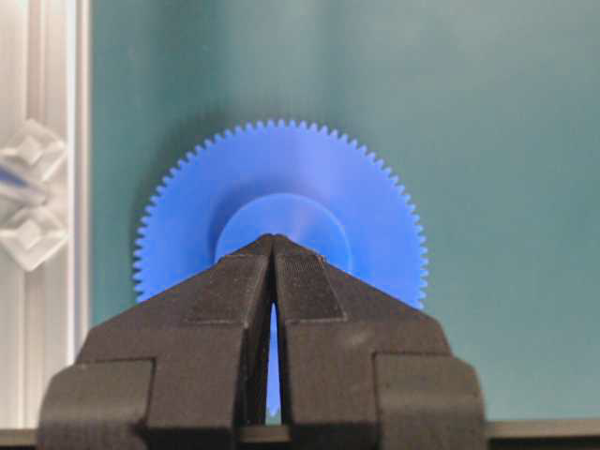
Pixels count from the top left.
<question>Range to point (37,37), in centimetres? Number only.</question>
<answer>25.4</answer>
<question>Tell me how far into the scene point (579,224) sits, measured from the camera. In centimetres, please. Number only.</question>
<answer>28.4</answer>
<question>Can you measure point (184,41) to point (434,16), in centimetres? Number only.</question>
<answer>12.3</answer>
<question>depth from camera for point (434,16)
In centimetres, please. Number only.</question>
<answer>29.4</answer>
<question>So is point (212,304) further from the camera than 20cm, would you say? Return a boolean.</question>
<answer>False</answer>
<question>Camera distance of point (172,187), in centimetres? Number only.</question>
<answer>26.2</answer>
